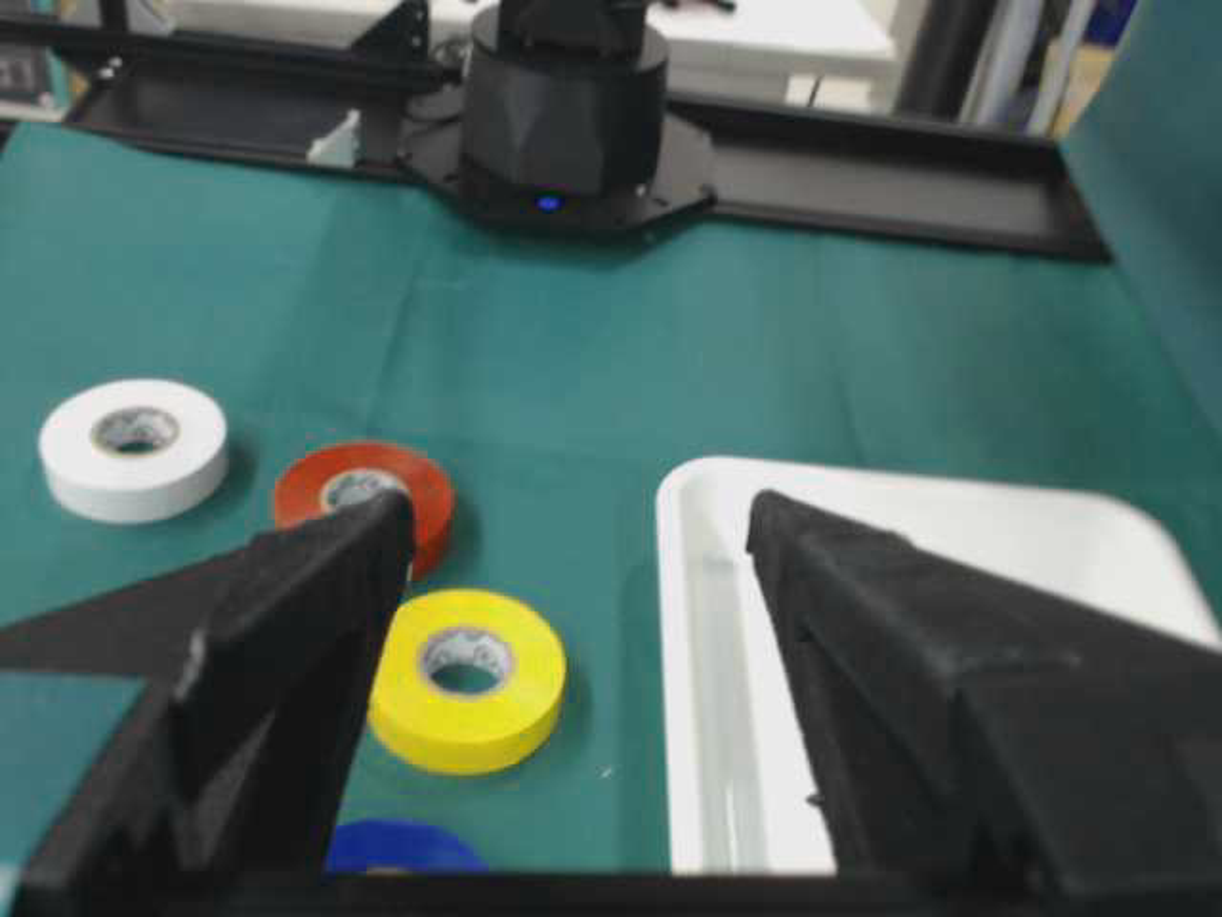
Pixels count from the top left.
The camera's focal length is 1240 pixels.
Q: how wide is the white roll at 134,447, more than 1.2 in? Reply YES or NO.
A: YES
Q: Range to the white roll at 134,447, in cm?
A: 54.7 cm
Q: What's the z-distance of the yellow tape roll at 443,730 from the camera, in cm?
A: 42.9 cm
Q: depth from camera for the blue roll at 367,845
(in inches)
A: 15.5 in
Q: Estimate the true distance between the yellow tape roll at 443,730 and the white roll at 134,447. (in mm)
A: 217 mm
